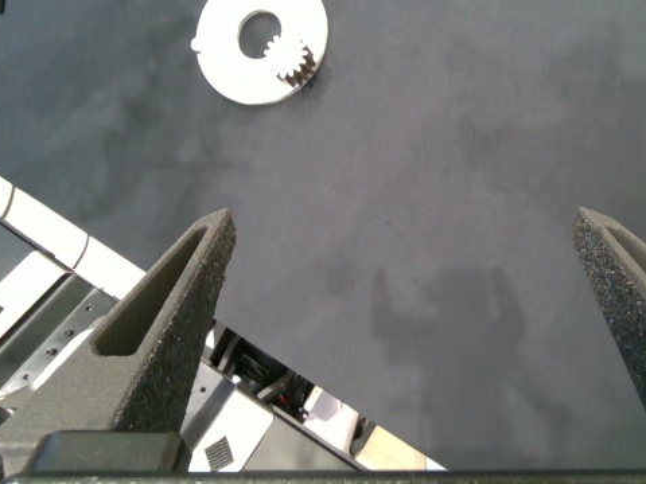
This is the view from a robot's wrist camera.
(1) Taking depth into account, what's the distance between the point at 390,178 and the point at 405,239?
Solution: About 5.8 centimeters
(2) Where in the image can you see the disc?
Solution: 228,67
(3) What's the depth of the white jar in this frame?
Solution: No white jar visible
